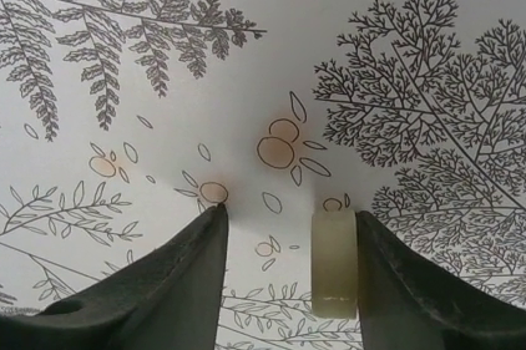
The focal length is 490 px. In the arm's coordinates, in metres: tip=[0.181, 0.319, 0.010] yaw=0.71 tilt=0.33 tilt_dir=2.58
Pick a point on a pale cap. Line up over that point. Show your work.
Pale cap: pixel (334, 262)
Spot straight below the gripper: (287, 214)
Error right in the picture ≈ 0.016 m
Error up in the picture ≈ -0.004 m
Picture right, in the arm's axes = (cos(yaw), sin(yaw)) = (cos(0.71), sin(0.71)) = (0.758, 0.652)
Picture up, in the arm's axes = (-sin(yaw), cos(yaw)) = (-0.652, 0.758)
Move = error right × picture right + error up × picture up = 0.016 × (0.758, 0.652) + (-0.004) × (-0.652, 0.758) = (0.015, 0.007) m
Goal = tip + move = (0.181, 0.319) + (0.015, 0.007) = (0.196, 0.326) m
Length of the move = √(0.015² + 0.007²) = 0.017 m
Lined up already (within 0.02 m)? 0.017 < 0.02, so yes
